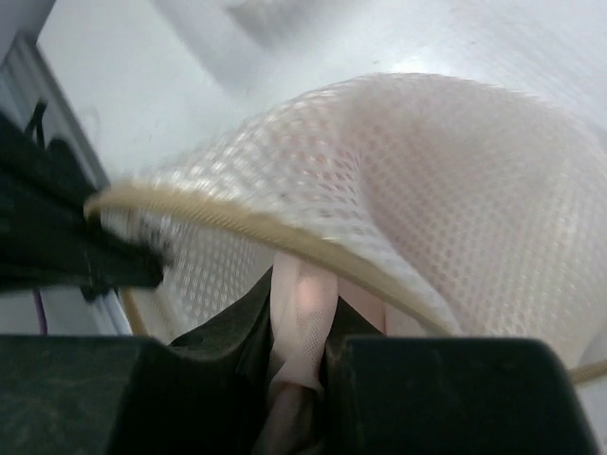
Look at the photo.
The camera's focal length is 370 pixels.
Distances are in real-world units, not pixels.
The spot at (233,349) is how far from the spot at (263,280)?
roughly 53 millimetres
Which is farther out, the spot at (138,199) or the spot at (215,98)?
the spot at (215,98)
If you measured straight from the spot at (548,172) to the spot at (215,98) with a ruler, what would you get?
roughly 258 millimetres
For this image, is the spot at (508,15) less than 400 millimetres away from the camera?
yes
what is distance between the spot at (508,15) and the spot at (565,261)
roughly 144 millimetres
